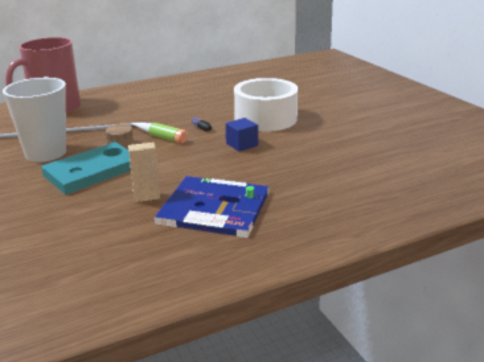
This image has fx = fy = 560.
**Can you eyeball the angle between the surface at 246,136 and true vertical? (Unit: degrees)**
1

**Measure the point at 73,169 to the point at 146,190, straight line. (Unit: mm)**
113

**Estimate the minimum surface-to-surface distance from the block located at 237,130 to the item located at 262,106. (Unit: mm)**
29

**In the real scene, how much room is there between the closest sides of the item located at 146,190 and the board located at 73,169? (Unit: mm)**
57

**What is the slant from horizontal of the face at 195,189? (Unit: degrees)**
0

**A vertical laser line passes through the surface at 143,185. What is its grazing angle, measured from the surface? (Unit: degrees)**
0

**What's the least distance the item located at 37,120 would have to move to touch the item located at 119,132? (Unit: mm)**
51

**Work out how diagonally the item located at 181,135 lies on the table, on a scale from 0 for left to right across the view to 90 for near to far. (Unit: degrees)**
33

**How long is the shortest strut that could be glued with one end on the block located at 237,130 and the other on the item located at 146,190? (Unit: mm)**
138

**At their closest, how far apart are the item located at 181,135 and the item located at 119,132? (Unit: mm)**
24

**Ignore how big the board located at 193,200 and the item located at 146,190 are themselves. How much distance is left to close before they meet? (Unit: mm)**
14

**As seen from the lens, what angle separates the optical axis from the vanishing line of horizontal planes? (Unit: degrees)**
29

